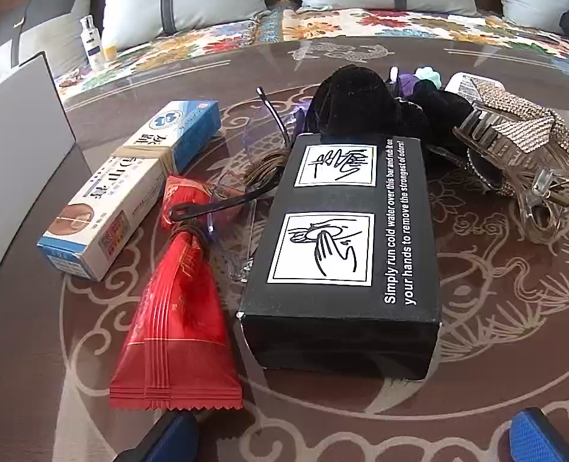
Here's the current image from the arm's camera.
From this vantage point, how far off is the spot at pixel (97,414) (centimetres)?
It's roughly 11.8 cm from the lens.

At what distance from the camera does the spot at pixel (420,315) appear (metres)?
Looks like 0.091 m.

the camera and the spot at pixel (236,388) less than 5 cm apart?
No

